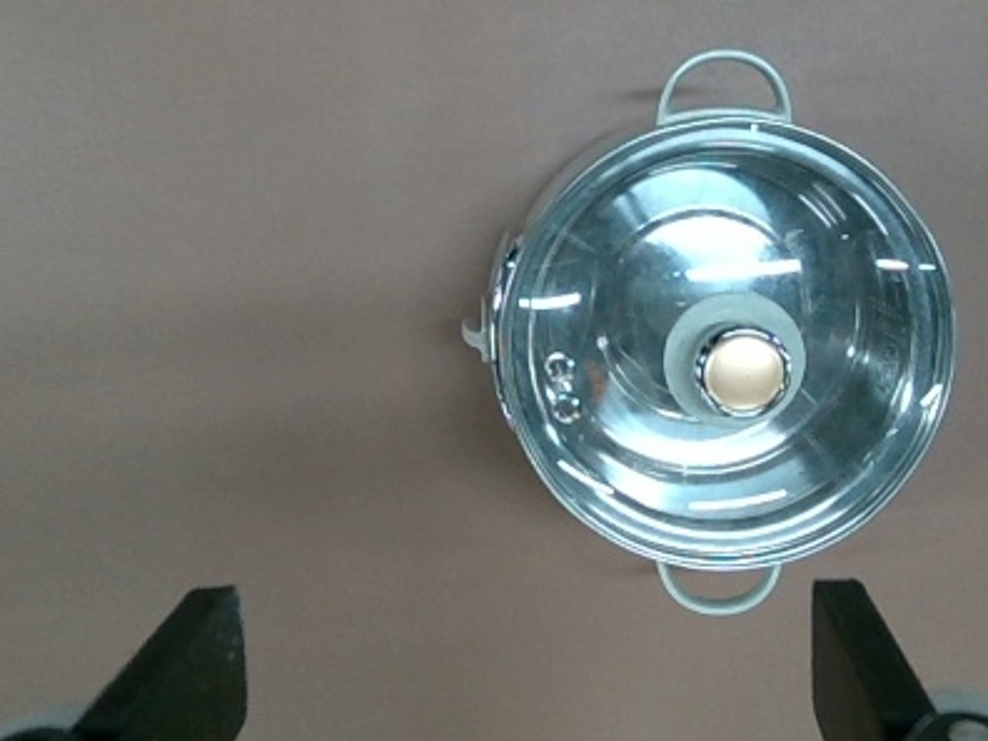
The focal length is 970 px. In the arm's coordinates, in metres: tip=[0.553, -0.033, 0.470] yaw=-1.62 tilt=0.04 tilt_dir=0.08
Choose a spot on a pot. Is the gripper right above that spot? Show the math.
Pot: at (712, 333)
Going straight down, the gripper lands at: (571, 293)
Error right in the picture ≈ 0.070 m
Error up in the picture ≈ -0.008 m
Picture right, in the arm's axes = (cos(yaw), sin(yaw)) = (cos(-1.62), sin(-1.62)) = (-0.049, -0.999)
Picture up, in the arm's axes = (-sin(yaw), cos(yaw)) = (0.999, -0.049)
Move = error right × picture right + error up × picture up = 0.070 × (-0.049, -0.999) + (-0.008) × (0.999, -0.049) = (-0.011, -0.070) m
Target = tip + move = (0.553, -0.033) + (-0.011, -0.070) = (0.542, -0.103) m
Length of the move = √((-0.011)² + (-0.070)²) = 0.071 m
Lined up (within 0.02 m)? 0.071 ≥ 0.02, so no
